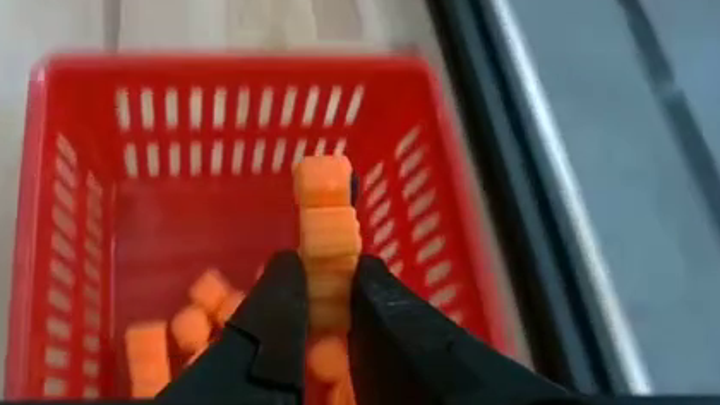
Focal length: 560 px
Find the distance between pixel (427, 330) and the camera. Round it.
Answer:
0.08 m or so.
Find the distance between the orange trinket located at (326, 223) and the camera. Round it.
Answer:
0.11 m or so.
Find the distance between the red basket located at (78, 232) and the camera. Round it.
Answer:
0.15 m or so.
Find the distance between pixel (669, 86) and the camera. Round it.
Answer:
1.52 m or so.
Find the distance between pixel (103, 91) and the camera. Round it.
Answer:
0.15 m or so.
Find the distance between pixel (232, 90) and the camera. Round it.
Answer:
0.16 m or so.
